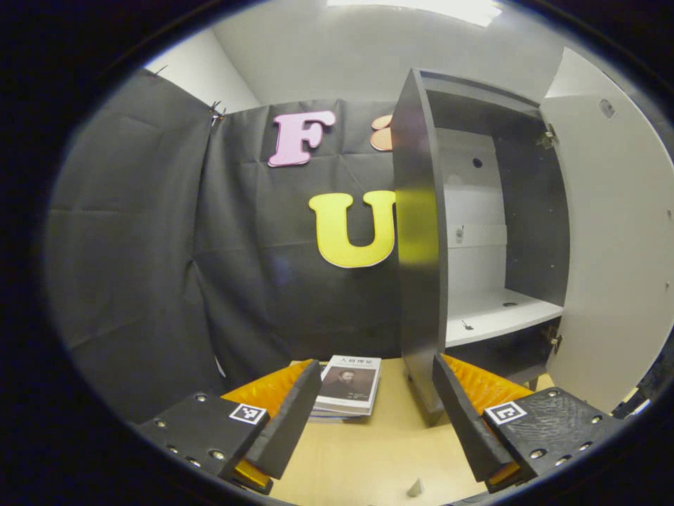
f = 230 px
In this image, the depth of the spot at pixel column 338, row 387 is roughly 53 centimetres.
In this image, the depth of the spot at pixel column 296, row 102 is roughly 94 centimetres.
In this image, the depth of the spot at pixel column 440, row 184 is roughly 33 centimetres.
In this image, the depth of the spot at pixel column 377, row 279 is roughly 84 centimetres.
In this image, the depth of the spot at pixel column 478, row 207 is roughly 62 centimetres.
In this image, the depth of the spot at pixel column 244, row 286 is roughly 86 centimetres.
